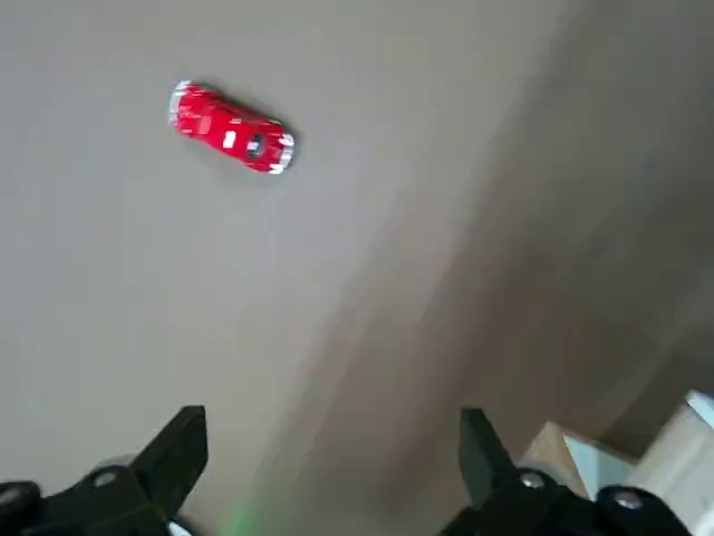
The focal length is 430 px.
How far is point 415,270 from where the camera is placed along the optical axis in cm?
42.0

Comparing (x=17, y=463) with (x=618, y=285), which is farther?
(x=17, y=463)

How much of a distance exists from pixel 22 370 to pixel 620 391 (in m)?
0.695

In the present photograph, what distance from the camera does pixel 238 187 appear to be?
42.3 centimetres

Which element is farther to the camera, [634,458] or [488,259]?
[634,458]

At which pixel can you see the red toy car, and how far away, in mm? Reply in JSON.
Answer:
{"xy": [233, 126], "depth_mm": 374}

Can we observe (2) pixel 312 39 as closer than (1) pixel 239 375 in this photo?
Yes

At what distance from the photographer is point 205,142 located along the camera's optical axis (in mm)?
386

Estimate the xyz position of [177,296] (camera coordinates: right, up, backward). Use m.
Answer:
(-0.198, -0.024, -0.473)

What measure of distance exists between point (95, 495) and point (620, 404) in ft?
1.545

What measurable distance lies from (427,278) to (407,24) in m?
0.222

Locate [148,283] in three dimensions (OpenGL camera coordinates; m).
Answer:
(-0.230, -0.010, -0.473)

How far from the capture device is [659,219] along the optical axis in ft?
1.215

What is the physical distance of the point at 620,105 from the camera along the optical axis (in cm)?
34.8

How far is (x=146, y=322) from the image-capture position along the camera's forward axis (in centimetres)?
49.0

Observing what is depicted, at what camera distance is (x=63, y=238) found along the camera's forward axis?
0.473 meters

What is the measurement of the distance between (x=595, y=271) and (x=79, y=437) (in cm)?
64.5

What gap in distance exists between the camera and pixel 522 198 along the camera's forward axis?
0.383 m
